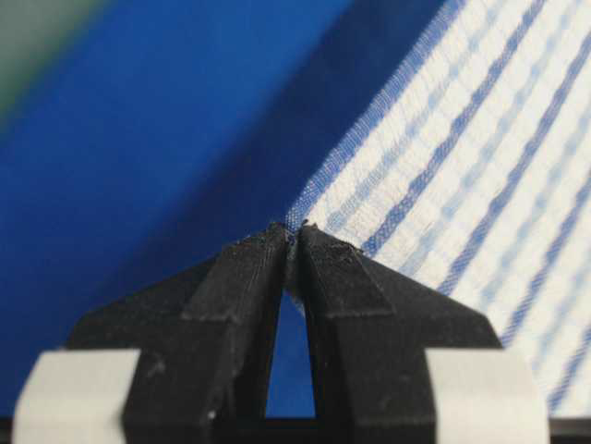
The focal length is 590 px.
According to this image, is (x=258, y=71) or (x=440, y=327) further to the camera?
(x=258, y=71)

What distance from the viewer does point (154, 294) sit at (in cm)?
10.3

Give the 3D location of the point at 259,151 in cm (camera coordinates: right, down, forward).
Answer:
(-0.9, -2.5, 22.0)

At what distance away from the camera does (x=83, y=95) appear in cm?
20.6

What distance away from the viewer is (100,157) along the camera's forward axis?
0.679 feet

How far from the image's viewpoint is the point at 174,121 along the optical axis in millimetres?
212

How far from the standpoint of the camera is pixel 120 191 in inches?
8.23

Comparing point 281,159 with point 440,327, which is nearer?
point 440,327

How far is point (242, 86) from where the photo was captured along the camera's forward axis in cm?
21.6

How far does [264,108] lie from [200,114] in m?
0.024

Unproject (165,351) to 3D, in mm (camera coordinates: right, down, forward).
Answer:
(-16, 18, 77)

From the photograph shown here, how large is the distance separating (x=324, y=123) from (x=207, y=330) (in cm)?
15.0

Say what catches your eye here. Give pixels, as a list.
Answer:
- towel [480,139]

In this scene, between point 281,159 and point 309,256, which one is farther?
point 281,159

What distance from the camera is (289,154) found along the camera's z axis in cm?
22.3

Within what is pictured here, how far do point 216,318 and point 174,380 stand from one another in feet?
0.064

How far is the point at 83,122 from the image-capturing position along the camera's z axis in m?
0.206

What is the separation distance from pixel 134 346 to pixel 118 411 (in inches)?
0.55
